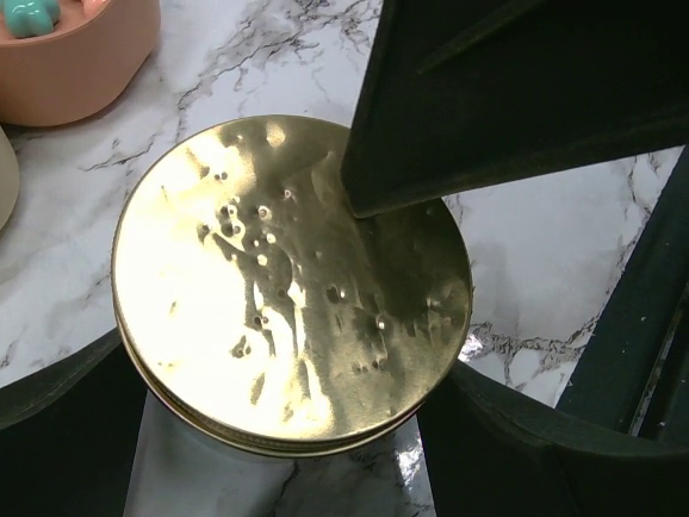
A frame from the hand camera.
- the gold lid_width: 7.7 cm
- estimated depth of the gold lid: 9.7 cm
